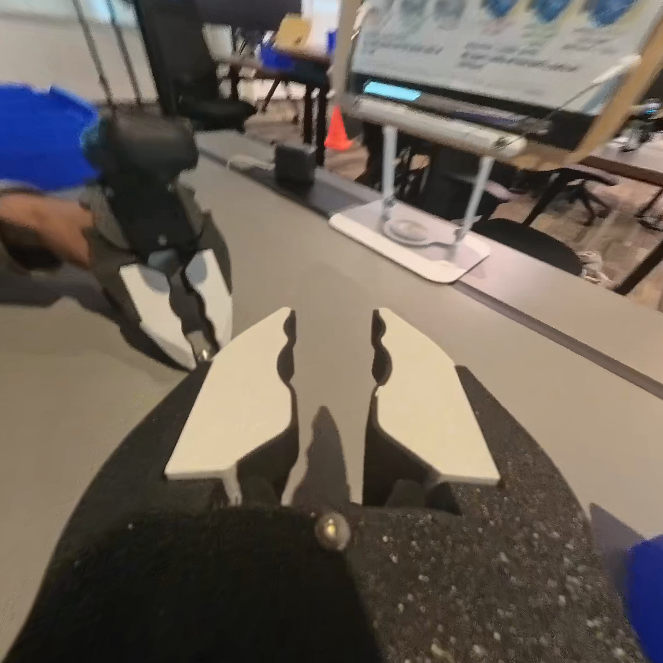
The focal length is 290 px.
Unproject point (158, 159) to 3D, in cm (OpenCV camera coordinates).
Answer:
(-8.9, -8.9, 14.9)

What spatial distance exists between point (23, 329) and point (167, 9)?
289.2 cm

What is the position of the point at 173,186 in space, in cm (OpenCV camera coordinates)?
(-12.1, -11.2, 22.2)

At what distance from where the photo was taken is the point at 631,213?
111.31 inches

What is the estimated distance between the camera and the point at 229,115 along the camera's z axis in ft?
6.759

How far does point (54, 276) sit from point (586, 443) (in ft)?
1.780

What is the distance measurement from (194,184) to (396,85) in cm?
37.5

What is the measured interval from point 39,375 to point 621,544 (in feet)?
1.446

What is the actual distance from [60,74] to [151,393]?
5314 mm

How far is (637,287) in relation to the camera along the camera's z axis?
1.864 meters

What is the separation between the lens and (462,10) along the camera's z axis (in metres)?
0.275

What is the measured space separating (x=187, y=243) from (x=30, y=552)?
0.688 ft

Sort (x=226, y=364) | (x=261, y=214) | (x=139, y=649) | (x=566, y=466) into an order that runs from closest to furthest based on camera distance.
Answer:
1. (x=139, y=649)
2. (x=226, y=364)
3. (x=566, y=466)
4. (x=261, y=214)

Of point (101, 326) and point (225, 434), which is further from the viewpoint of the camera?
point (101, 326)

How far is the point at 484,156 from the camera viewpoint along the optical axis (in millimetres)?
330

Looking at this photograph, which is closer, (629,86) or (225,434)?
(225,434)

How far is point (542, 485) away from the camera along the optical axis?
0.197 feet

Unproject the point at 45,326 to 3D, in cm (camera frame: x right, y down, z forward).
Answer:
(-26.5, -0.5, 26.9)

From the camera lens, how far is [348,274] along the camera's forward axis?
37.1cm

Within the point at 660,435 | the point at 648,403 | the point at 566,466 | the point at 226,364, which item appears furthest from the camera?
the point at 648,403

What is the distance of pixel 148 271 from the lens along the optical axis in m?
0.217

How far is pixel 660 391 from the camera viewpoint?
0.923ft
